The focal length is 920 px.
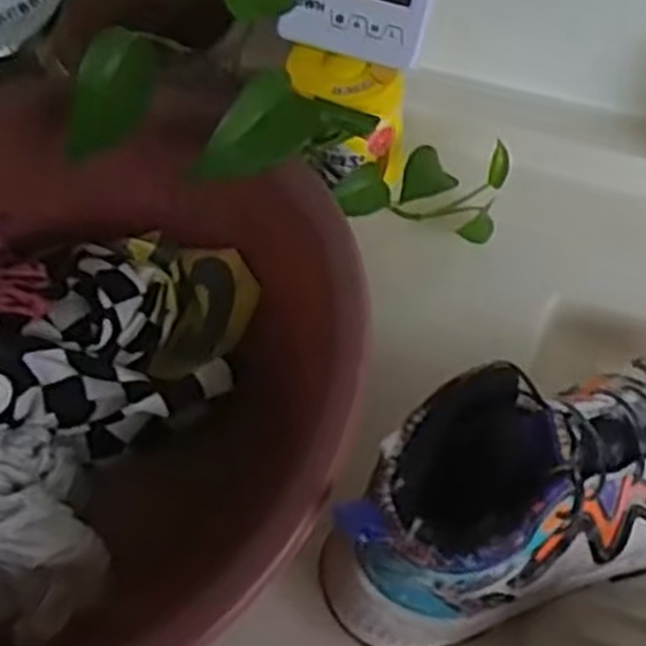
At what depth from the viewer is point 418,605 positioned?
0.440 metres

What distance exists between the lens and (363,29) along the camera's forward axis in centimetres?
57.5

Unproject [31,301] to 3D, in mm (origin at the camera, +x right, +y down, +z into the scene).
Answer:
(-175, -14, 590)

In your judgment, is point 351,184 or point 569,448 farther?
point 351,184

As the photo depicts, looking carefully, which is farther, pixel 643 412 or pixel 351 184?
pixel 351 184

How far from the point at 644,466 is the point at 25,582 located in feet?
1.067

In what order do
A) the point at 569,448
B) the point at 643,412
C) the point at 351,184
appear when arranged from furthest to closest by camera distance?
1. the point at 351,184
2. the point at 643,412
3. the point at 569,448

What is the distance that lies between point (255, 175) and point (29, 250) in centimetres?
20.2

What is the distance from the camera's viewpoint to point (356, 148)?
0.615 metres

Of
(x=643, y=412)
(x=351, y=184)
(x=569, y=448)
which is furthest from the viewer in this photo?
(x=351, y=184)

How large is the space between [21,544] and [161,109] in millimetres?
251

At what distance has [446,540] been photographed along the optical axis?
40.0cm

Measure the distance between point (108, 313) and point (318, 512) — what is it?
21.4cm

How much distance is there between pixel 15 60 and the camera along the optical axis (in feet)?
2.271

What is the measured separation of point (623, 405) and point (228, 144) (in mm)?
259

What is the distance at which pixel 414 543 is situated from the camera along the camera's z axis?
404 millimetres

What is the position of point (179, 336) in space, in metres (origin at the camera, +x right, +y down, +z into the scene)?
(-0.089, 0.008, 0.604)

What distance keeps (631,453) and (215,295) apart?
0.289 meters

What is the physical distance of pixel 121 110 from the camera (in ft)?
1.791

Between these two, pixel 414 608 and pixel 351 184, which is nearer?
pixel 414 608

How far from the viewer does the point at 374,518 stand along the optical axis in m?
0.408

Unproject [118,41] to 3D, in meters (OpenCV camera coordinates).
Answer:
(-0.114, -0.160, 0.533)

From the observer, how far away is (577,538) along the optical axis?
44.1cm
